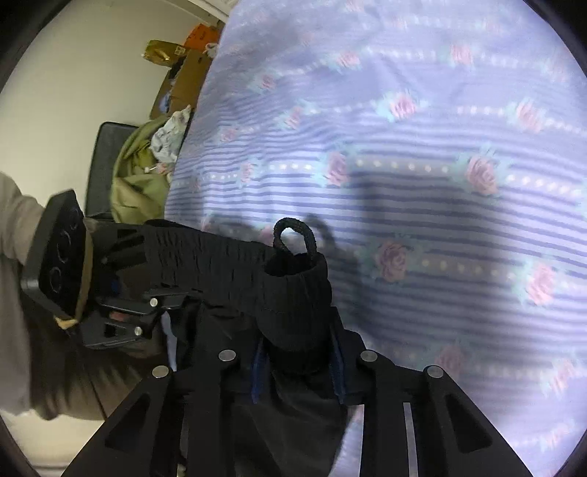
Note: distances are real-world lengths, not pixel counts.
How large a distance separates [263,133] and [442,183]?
179 millimetres

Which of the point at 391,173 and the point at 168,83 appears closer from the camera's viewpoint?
the point at 391,173

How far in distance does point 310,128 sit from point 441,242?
14.2 cm

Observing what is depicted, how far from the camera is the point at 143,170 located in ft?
3.421

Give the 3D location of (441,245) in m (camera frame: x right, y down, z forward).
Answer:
(0.088, -0.004, 0.109)

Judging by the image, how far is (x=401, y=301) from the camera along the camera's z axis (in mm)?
121

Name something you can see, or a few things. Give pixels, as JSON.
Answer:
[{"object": "bunched waistband", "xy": [239, 264]}]

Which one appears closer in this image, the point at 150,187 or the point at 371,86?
the point at 371,86

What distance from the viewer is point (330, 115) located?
16.4cm

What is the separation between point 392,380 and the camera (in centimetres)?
6.2

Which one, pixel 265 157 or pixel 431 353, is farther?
pixel 265 157

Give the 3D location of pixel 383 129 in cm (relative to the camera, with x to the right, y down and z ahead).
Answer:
(6.8, -8.9, 13.5)

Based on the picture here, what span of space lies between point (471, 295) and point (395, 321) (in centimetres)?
5.0

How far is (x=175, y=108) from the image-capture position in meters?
1.186

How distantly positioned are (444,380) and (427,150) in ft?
0.429

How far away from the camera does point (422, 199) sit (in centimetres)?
11.7

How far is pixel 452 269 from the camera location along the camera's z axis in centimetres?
10.3

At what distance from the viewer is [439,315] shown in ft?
0.344
